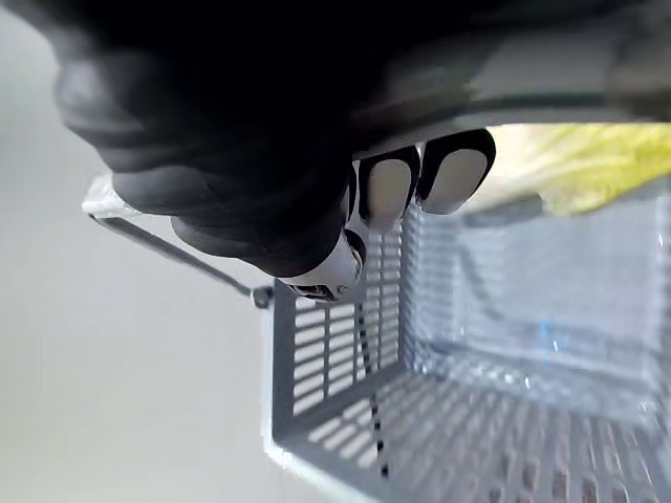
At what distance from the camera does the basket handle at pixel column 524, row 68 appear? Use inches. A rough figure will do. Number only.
2
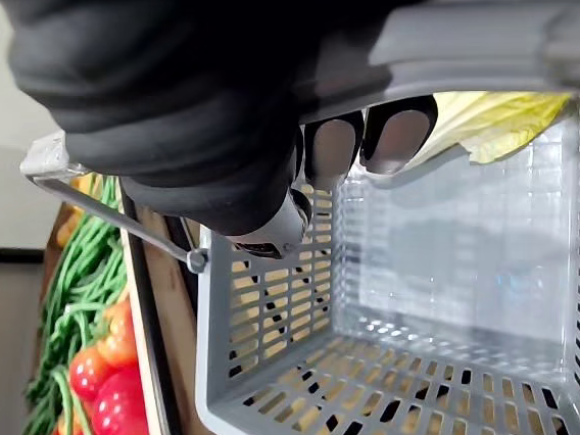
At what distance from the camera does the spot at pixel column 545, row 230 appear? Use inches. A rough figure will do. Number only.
11
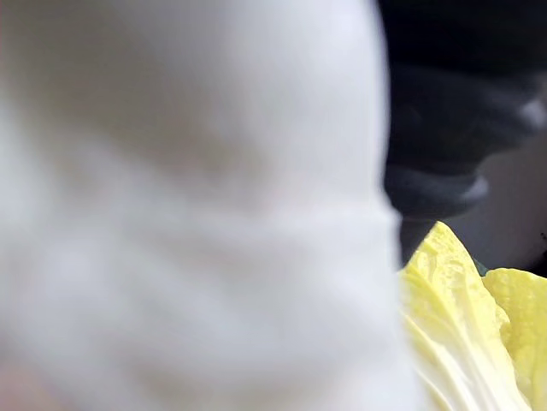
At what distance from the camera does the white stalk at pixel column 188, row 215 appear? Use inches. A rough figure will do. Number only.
2
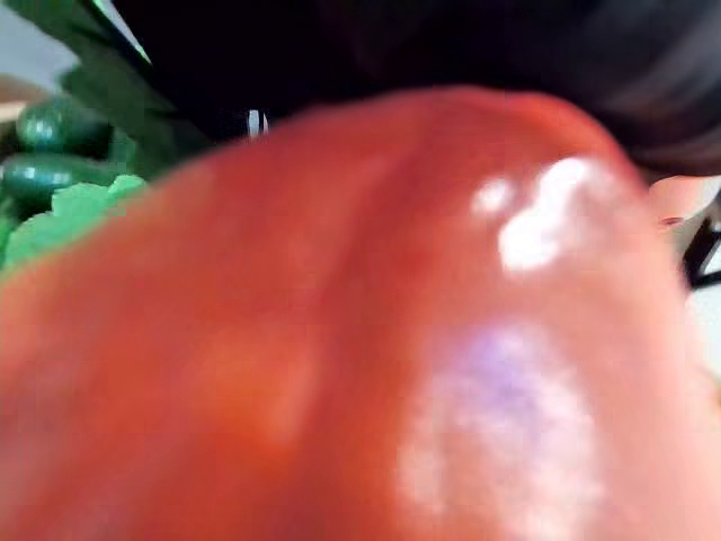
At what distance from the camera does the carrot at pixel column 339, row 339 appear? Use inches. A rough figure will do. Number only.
2
